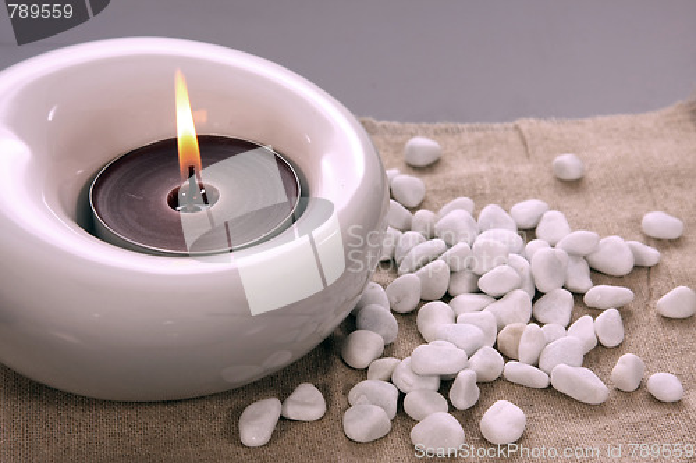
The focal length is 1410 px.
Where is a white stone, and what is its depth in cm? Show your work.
Position in the image: (579, 384)
Edge pixels: (551, 371), (607, 396)
Apparent size = sqrt((607 - 551)^2 + (396 - 371)^2) = 61 px
Physical size: about 1.6 cm
Distance = focal length * physical size / apparent size = 1410 * 1.6 / 61 = 37.0 cm
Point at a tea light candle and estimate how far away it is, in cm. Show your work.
Position in the image: (192, 192)
Edge pixels: (89, 200), (298, 184)
Apparent size = sqrt((298 - 89)^2 + (200 - 184)^2) = 210 px
Physical size: about 5.4 cm
Distance = focal length * physical size / apparent size = 1410 * 5.4 / 210 = 36.3 cm
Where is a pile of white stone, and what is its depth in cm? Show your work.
Position in the image: (486, 316)
Edge pixels: (240, 420), (682, 228)
Apparent size = sqrt((682 - 240)^2 + (420 - 228)^2) = 482 px
Physical size: about 13.7 cm
Distance = focal length * physical size / apparent size = 1410 * 13.7 / 482 = 40.1 cm
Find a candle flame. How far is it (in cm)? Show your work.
Position in the image: (185, 131)
Edge pixels: (180, 70), (190, 175)
Apparent size = sqrt((190 - 180)^2 + (175 - 70)^2) = 105 px
Physical size: about 2.8 cm
Distance = focal length * physical size / apparent size = 1410 * 2.8 / 105 = 37.6 cm
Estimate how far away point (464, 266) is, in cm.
41.2
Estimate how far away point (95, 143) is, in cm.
38.2
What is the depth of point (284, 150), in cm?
38.8
